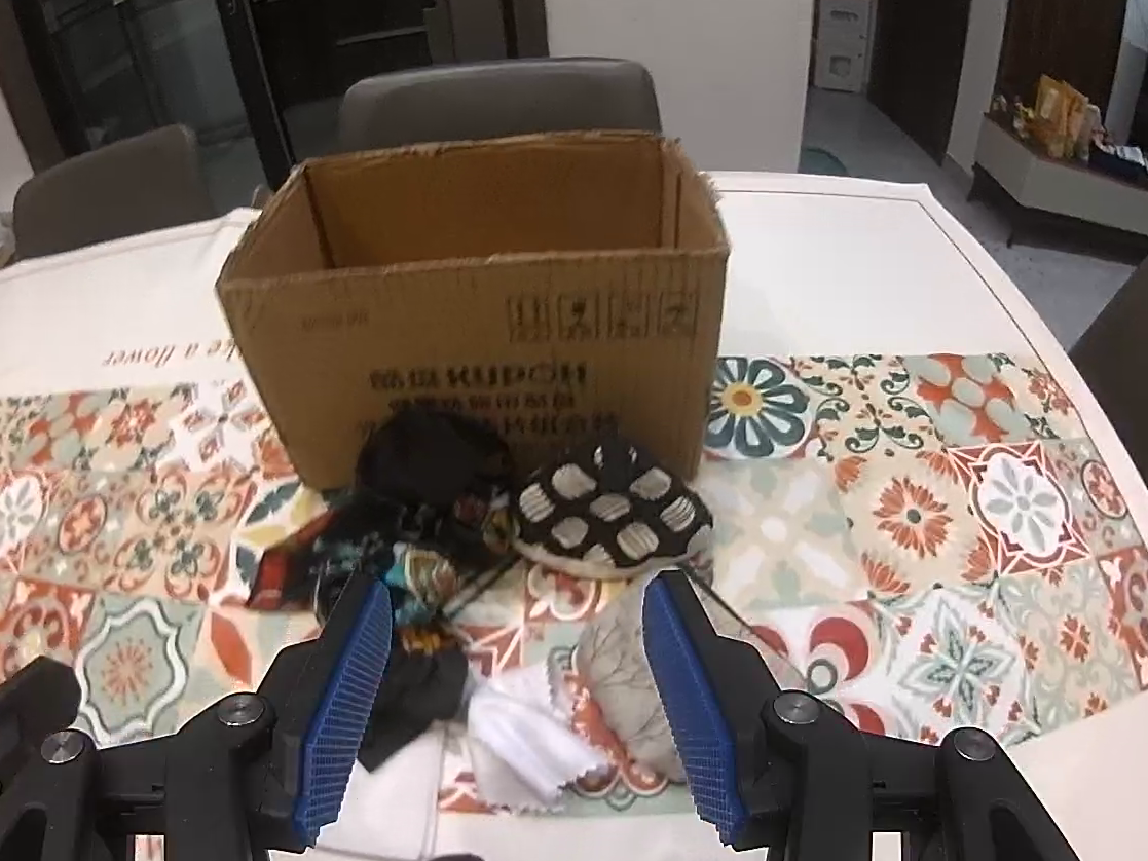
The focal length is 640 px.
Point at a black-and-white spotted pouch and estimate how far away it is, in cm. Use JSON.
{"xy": [605, 513], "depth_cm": 30.0}
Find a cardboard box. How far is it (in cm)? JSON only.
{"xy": [537, 286], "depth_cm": 25.6}
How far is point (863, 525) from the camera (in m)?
0.319
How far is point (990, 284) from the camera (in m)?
0.458
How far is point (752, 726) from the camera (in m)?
0.075
